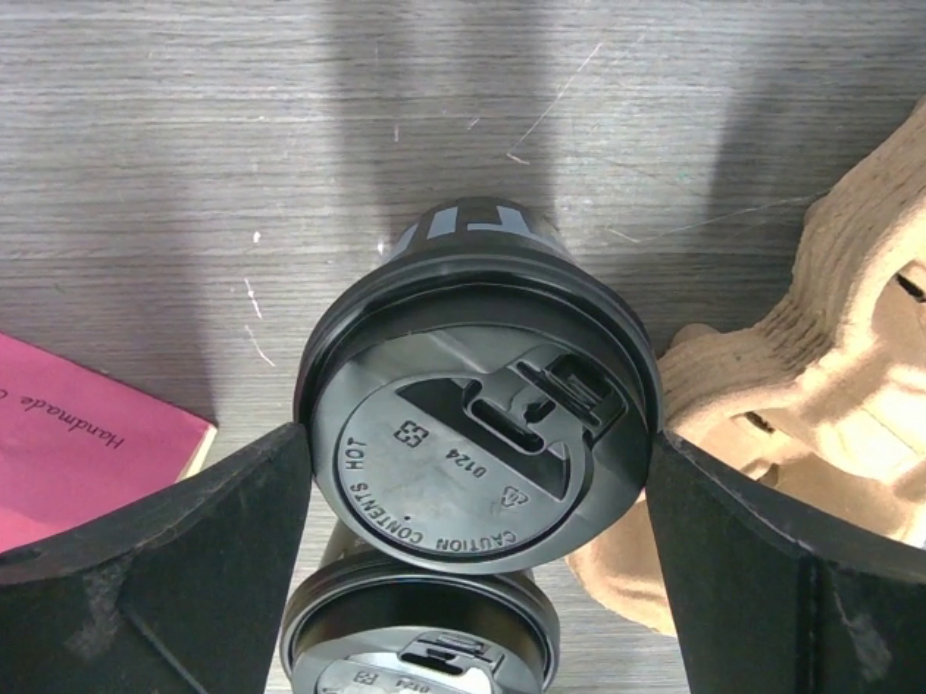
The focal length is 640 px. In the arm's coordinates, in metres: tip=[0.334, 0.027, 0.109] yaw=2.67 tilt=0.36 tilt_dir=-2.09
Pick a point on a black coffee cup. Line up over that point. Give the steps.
Black coffee cup: pixel (476, 403)
Spot straight below the gripper: (476, 438)
Offset right in the picture ≈ 0.000 m
Offset up in the picture ≈ 0.015 m
Picture right, in the arm's axes = (cos(yaw), sin(yaw)) = (cos(2.67), sin(2.67)) = (-0.891, 0.454)
Picture up, in the arm's axes = (-sin(yaw), cos(yaw)) = (-0.454, -0.891)
Move = offset right × picture right + offset up × picture up = 0.000 × (-0.891, 0.454) + 0.015 × (-0.454, -0.891) = (-0.007, -0.013) m
New position = tip + move = (0.334, 0.027) + (-0.007, -0.013) = (0.327, 0.014) m
Length of the move = √((-0.007)² + (-0.013)²) = 0.015 m
Already lined up (within 0.02 m)? 0.015 < 0.02, so yes
